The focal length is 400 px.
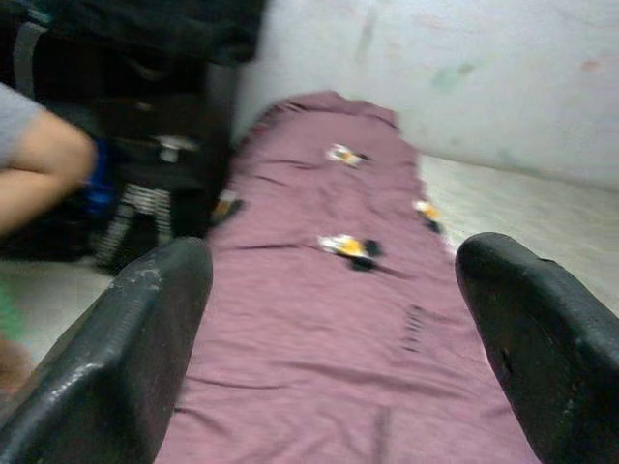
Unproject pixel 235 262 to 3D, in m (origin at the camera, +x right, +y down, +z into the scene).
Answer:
(-0.135, 0.058, 0.705)

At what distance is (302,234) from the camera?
799 millimetres

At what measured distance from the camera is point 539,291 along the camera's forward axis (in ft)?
0.226

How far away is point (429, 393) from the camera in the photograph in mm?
526

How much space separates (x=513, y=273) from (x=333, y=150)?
1.101 metres

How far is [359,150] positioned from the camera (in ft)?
3.895

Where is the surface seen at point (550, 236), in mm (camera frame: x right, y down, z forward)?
(639, 17, 1040)

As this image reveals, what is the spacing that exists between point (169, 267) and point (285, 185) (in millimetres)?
890

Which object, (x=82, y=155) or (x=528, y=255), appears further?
(x=82, y=155)

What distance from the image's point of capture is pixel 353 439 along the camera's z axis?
45.0cm

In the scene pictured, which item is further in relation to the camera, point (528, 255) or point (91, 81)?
point (91, 81)

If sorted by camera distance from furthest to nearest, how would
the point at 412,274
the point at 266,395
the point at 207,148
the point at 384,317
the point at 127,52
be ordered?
the point at 207,148 → the point at 127,52 → the point at 412,274 → the point at 384,317 → the point at 266,395

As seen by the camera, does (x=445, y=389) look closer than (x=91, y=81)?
Yes

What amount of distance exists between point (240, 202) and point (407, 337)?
0.474 meters

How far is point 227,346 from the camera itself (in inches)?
21.20

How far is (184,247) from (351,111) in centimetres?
129.0

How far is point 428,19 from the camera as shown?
123.3 cm

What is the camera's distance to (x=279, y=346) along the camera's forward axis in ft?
1.798

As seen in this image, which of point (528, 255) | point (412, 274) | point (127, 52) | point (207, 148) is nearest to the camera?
point (528, 255)

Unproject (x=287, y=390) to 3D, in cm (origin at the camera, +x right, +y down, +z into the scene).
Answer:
(-2.9, 20.1, 49.1)

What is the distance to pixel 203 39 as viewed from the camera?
912 mm

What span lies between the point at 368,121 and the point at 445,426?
1024mm

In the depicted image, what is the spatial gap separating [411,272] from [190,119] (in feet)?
2.322
